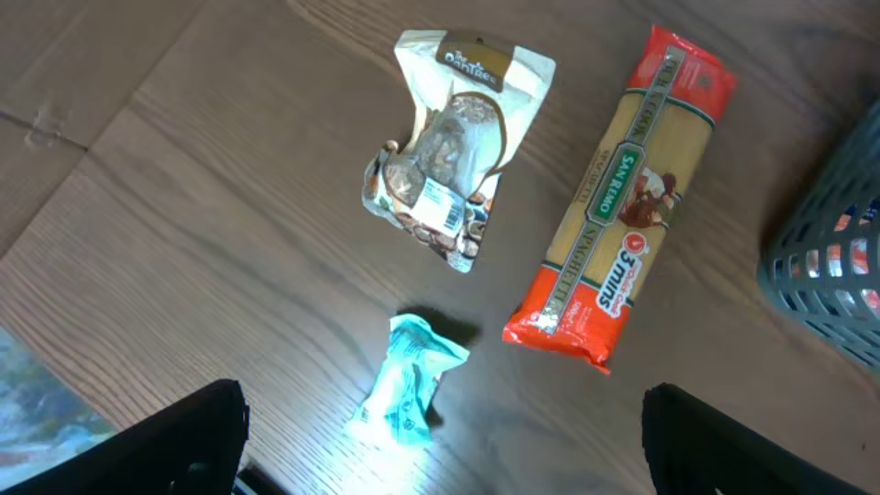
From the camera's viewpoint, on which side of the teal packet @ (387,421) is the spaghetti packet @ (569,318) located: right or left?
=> right
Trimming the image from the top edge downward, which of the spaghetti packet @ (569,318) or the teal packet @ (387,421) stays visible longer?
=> the teal packet
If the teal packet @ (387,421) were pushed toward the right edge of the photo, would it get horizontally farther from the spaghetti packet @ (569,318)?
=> no
